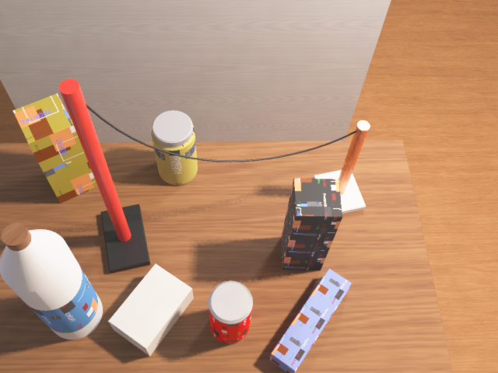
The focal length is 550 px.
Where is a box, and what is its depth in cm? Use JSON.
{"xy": [310, 322], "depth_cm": 88.4}
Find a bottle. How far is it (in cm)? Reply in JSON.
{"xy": [50, 280], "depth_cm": 69.7}
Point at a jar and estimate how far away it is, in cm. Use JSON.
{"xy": [177, 141], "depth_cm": 92.7}
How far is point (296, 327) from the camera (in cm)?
87.9
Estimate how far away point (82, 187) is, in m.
1.014
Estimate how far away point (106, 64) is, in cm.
136.5
